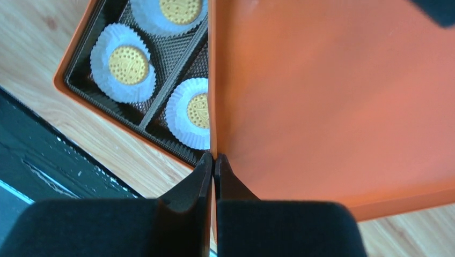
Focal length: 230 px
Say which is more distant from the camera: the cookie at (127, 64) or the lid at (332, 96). cookie
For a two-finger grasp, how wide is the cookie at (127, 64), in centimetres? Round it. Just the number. 5
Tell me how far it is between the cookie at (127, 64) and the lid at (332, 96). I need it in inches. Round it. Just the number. 9
